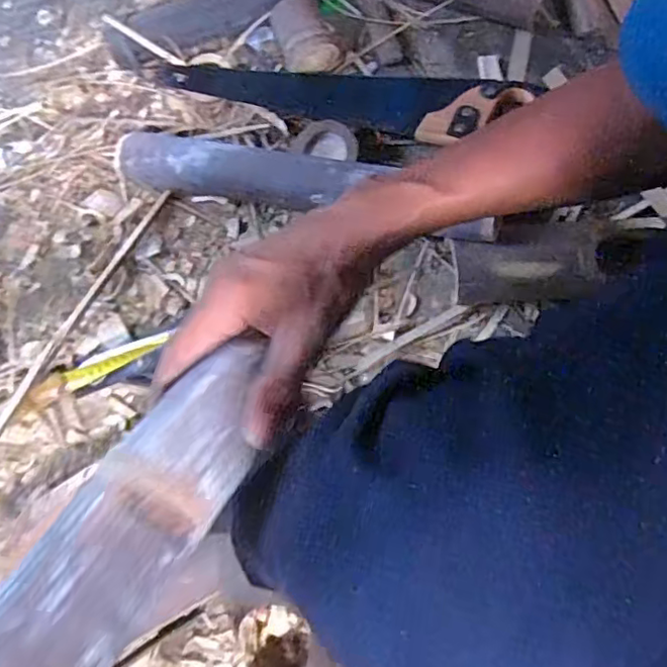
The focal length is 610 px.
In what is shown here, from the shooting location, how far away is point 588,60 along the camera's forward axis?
2.090 ft

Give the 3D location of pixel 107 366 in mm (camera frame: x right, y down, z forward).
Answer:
(-237, 27, 692)

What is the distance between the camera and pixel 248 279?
34.2 centimetres

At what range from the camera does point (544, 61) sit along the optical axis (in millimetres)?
653

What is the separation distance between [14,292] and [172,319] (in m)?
0.19

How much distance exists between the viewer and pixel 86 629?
299mm

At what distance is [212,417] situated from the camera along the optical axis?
0.34 m

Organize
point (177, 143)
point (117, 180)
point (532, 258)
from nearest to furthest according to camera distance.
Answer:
point (532, 258)
point (177, 143)
point (117, 180)

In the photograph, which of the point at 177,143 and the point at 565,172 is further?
the point at 177,143

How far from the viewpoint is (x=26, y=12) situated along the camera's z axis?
761 millimetres

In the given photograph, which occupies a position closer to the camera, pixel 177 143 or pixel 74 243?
pixel 177 143

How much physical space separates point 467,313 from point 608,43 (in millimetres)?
352

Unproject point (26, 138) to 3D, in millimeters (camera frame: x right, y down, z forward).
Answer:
(-365, -236, 727)

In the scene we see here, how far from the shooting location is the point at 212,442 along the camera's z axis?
33.6 centimetres

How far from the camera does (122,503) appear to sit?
31.4 centimetres

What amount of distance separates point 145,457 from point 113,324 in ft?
1.37

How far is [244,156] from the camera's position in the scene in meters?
0.63

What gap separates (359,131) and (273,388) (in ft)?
1.41

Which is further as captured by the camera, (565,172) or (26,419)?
(26,419)

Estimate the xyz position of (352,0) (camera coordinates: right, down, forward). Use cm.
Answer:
(2.1, -40.4, 67.8)

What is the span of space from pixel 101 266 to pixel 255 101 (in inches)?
10.11

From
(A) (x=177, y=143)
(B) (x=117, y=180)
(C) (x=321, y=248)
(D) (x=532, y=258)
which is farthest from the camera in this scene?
(B) (x=117, y=180)

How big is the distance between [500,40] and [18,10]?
2.047ft
